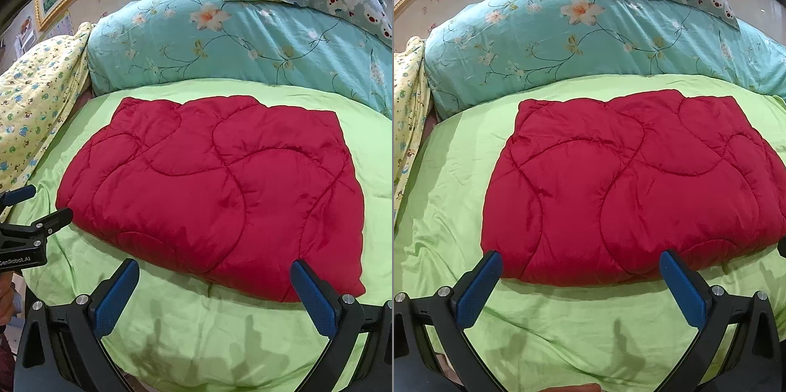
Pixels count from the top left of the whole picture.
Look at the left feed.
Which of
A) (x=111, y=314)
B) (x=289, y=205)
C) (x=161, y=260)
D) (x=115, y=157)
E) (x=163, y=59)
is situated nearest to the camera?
(x=111, y=314)

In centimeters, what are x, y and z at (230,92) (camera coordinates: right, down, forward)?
(9.1, -30.0, 46.9)

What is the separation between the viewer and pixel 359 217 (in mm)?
148

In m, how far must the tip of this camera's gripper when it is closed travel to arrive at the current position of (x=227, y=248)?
0.05

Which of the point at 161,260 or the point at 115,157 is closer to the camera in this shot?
the point at 161,260

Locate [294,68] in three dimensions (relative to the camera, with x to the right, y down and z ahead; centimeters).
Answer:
(27.5, -38.2, 39.2)

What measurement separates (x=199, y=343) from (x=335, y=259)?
188 mm

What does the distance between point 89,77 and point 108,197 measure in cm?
77.0

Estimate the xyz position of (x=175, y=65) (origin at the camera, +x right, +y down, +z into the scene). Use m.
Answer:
(-0.077, -0.438, 0.507)

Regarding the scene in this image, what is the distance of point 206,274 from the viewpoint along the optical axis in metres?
0.18

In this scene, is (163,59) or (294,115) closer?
(294,115)

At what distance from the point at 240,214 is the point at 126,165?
0.569 feet

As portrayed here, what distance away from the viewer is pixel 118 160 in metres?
0.26

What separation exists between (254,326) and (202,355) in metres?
0.08

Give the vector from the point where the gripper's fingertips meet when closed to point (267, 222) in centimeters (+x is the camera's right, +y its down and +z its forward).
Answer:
(5.8, -1.7, 4.5)

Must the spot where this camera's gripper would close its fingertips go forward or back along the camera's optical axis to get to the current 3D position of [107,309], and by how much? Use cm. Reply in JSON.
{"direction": "back", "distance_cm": 5.9}

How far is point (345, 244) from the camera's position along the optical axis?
0.460ft

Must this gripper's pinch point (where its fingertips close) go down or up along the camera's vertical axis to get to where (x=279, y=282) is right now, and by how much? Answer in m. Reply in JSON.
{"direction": "down", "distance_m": 0.039}

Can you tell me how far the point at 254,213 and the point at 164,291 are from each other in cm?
16.1

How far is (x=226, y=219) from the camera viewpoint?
18.2cm

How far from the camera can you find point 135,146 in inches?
10.77

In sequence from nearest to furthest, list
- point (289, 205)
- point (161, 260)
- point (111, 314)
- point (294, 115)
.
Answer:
point (111, 314) < point (289, 205) < point (161, 260) < point (294, 115)

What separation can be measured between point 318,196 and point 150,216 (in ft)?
0.62

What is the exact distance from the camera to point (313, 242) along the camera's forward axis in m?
0.16

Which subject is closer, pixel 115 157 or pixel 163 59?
pixel 115 157

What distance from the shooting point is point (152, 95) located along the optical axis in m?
0.55

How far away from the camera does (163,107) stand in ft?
1.08
